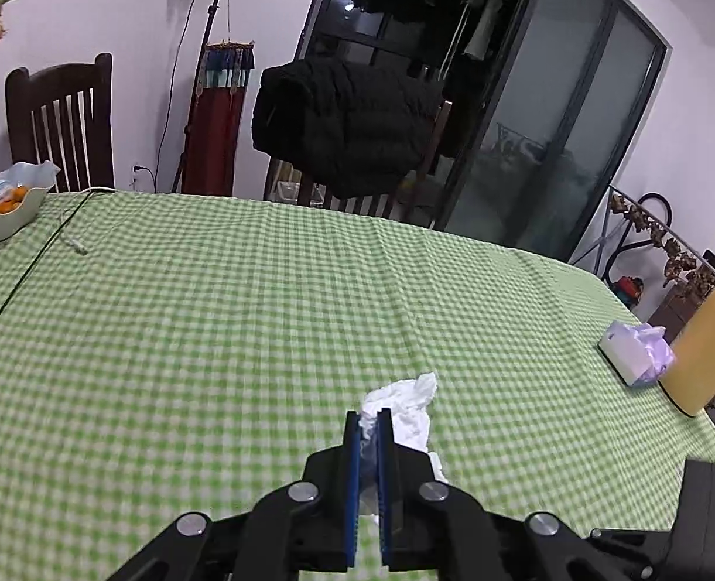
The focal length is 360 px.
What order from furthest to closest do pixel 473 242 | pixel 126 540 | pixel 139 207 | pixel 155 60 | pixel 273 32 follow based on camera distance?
pixel 273 32, pixel 155 60, pixel 473 242, pixel 139 207, pixel 126 540

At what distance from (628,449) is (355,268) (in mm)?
412

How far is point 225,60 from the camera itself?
1.143 meters

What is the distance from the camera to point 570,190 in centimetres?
223.6

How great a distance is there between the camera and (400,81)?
2.951 feet

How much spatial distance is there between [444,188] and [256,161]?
45.92 inches

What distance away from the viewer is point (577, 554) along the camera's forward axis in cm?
4.7

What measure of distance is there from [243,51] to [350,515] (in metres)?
1.562

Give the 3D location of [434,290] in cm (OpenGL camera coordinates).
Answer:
(9.9, 0.1, -45.8)

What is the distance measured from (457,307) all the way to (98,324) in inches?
15.86

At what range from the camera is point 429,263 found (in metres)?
0.512

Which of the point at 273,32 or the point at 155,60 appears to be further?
the point at 273,32

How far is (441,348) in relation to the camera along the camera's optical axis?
1.209 ft

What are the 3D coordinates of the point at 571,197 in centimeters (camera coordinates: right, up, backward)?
(156.4, 73.8, -227.6)

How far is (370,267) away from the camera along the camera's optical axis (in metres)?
0.461

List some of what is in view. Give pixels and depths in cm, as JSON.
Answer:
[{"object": "green-checked bench", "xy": [194, 318], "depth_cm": 30.5}]

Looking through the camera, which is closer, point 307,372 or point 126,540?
point 126,540

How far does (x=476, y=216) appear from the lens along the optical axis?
2.297m
